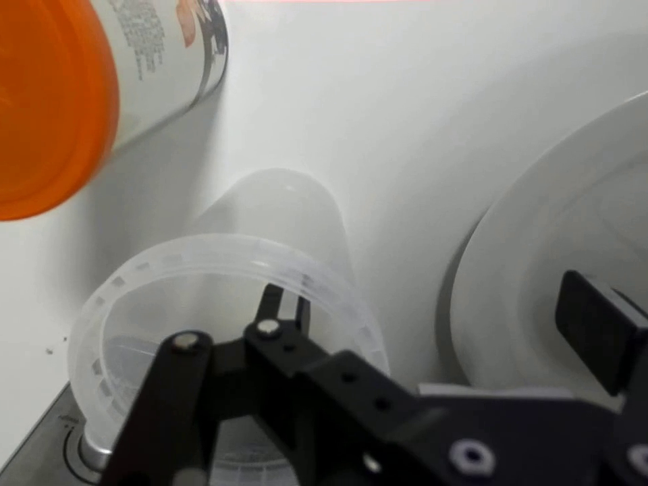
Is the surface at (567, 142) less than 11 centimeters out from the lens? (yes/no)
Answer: No
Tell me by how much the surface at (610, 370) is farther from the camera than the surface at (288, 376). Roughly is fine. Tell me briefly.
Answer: Approximately 3 centimeters.
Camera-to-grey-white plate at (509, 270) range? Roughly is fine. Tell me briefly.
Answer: Somewhere near 26 centimeters.
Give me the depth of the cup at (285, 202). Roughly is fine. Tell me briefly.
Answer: 25 centimeters, roughly.
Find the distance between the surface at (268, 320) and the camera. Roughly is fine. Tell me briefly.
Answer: Maybe 12 centimeters.
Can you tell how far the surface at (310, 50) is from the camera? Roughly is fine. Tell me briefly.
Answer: Looks like 23 centimeters.
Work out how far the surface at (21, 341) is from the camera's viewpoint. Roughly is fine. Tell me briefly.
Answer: Approximately 32 centimeters.
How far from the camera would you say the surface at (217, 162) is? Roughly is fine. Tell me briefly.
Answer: Approximately 25 centimeters.
